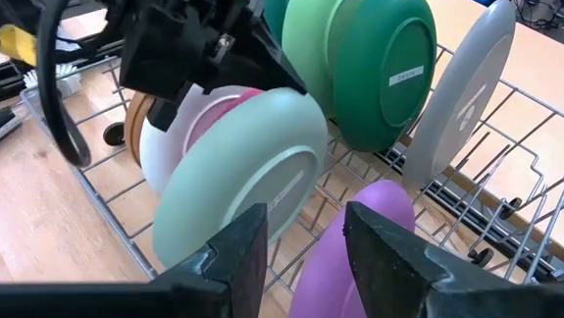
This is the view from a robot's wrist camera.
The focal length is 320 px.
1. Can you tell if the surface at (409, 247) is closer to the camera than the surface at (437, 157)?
yes
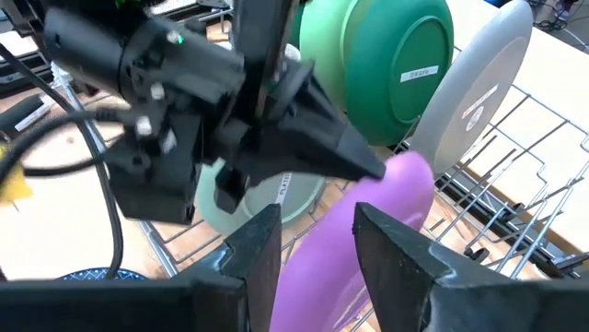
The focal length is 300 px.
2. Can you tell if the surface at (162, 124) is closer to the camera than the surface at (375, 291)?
no
